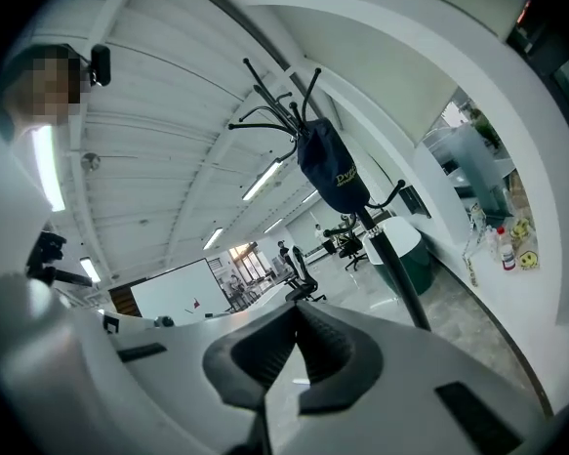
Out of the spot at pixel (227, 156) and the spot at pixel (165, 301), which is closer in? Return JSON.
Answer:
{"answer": "spot at pixel (165, 301)"}
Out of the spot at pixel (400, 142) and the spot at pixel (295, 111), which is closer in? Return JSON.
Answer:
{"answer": "spot at pixel (295, 111)"}
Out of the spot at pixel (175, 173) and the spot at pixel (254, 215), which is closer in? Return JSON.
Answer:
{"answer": "spot at pixel (175, 173)"}
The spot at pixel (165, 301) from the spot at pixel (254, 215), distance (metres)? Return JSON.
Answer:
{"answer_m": 3.11}
